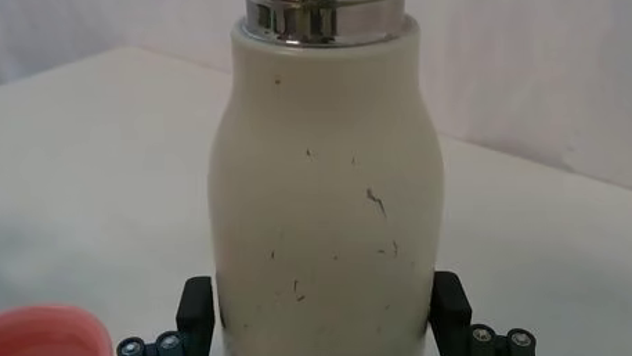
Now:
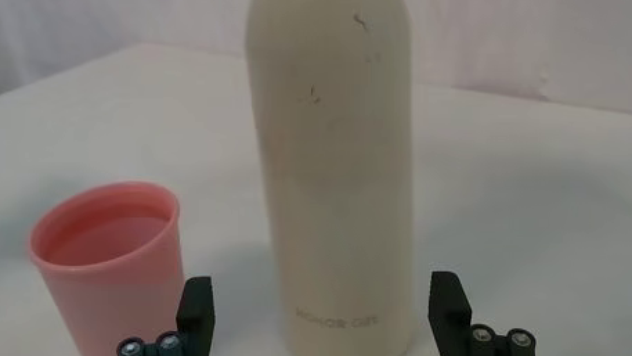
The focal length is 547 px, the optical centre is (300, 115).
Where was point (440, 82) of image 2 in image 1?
[451, 133]
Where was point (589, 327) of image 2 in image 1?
out of view
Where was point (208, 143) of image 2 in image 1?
[182, 189]
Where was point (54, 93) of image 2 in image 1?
[22, 100]
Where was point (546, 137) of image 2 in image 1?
[570, 223]
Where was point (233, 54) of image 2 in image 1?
[224, 71]
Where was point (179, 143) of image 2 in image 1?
[149, 185]
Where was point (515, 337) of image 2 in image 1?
on the gripper
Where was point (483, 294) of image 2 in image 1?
out of view
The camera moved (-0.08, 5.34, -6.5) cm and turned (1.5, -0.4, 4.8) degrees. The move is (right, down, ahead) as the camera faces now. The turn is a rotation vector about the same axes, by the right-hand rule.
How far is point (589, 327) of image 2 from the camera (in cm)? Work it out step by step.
Match in image 1: out of view, so can't triangulate
Depth ≈ 26.9 cm
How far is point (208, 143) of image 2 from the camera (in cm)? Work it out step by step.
Match in image 1: (182, 189)
Lens distortion: small
Corrected for the turn = (182, 189) rotated by (-1.5, 0.4, -4.8) degrees = (193, 213)
Shift in y = 213 - 143 = 70 px
Pixels from centre = 213 - 115 = 98 px
Depth = (focal length × move down - pixels from centre × move ahead) / shift = (547 × 5.34 - 98 × (-6.5)) / 70 = (2920.98 - (-637)) / 70 = 3557.98 / 70 = 50.8 cm
